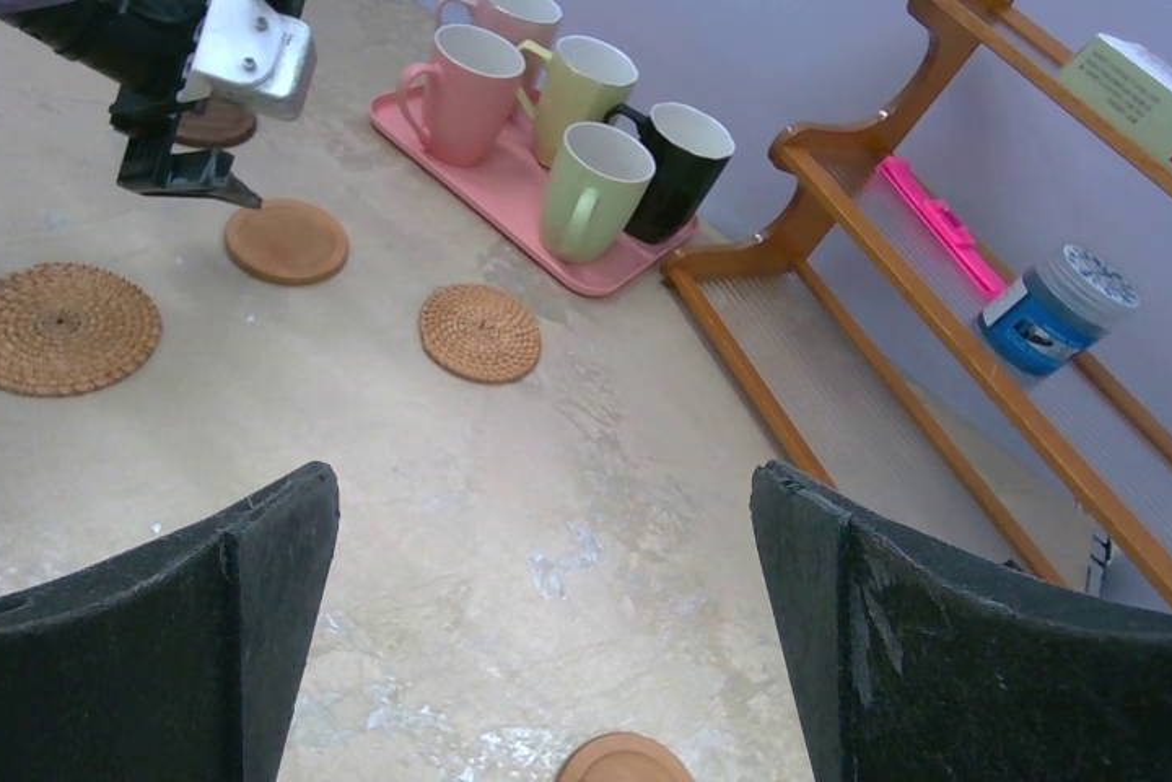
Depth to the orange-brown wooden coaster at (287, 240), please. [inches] 21.4 inches from the camera.
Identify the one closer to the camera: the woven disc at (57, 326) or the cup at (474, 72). The woven disc is closer.
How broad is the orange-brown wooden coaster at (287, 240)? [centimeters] Just about 8.9 centimeters.
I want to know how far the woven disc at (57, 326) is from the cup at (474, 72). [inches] 14.4 inches or so.
